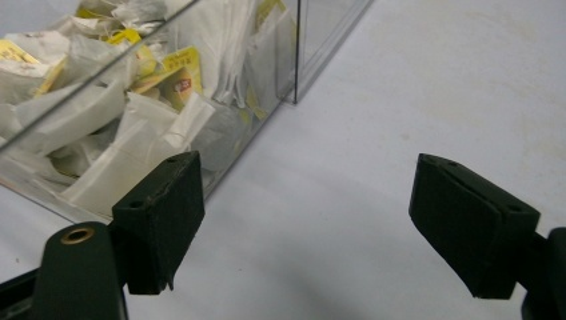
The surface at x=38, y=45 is 6 cm above the table.
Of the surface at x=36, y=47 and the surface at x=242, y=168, the surface at x=36, y=47 is higher.
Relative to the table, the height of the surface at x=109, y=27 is 5 cm.
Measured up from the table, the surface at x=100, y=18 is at 6 cm.
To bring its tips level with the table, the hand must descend 5 cm.
